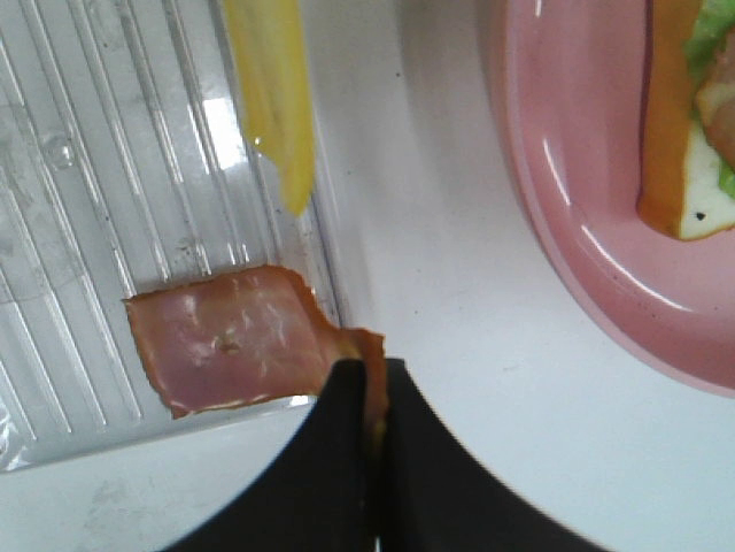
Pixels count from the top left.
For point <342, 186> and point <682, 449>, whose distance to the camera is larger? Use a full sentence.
Of point <342, 186> and point <682, 449>, the one with the larger depth is point <682, 449>.

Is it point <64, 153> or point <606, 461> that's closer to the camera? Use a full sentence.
Of the two, point <64, 153> and point <606, 461>, the one nearest the camera is point <64, 153>.

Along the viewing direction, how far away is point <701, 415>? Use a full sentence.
Relative to the camera, point <701, 415> sits at a depth of 20.6 cm.

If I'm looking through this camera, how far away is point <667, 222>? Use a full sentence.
The distance between the lens and point <667, 222> is 15.9 cm.

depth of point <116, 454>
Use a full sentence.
From the lens, point <116, 454> is about 18.3 cm away.

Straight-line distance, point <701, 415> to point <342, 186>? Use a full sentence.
The distance separating point <701, 415> and point <342, 186> is roughly 15.5 cm.

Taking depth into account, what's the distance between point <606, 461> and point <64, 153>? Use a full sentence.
The 3D distance between point <606, 461> and point <64, 153> comes to 20.4 cm.

